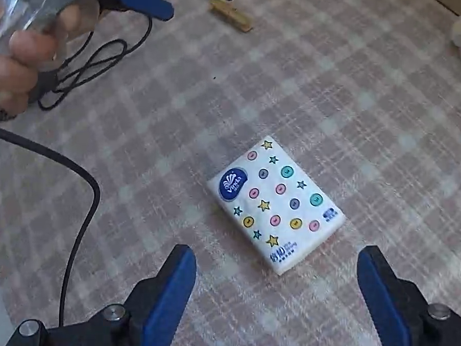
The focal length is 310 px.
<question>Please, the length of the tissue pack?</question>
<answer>73 millimetres</answer>
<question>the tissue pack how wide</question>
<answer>51 millimetres</answer>
